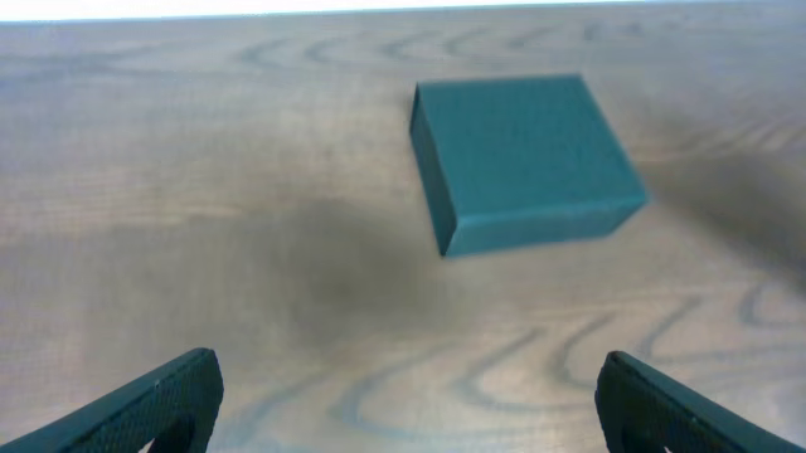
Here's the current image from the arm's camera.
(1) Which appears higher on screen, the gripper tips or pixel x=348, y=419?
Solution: the gripper tips
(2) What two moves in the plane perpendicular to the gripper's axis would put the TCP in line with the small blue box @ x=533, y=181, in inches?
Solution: 4.8 inches to the right, then 2.5 inches down
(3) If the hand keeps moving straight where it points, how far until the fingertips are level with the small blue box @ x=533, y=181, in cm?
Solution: about 30.7 centimeters
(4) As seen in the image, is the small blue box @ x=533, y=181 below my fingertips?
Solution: no
